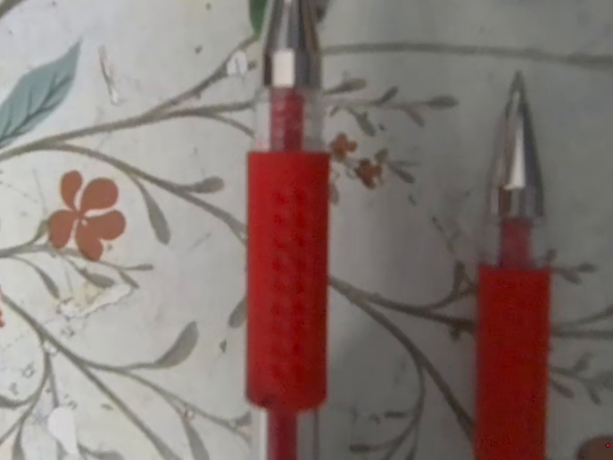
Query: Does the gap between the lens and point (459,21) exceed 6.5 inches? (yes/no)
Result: no
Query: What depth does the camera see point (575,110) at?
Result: 3.6 inches
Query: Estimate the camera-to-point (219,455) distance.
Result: 4.3 inches
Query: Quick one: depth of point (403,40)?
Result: 3.7 inches
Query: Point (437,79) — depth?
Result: 3.7 inches
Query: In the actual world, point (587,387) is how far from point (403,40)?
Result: 2.3 inches
